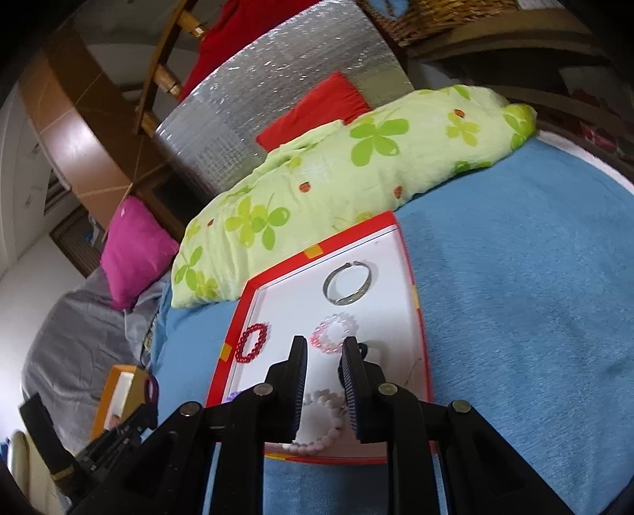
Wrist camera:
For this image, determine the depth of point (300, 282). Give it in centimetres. 35.3 cm
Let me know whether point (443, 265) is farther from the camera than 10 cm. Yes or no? yes
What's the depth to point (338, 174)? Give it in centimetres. 33.4 cm
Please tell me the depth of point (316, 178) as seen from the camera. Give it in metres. 0.355 m
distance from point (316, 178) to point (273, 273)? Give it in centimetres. 16.6 cm
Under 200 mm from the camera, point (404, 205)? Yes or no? no
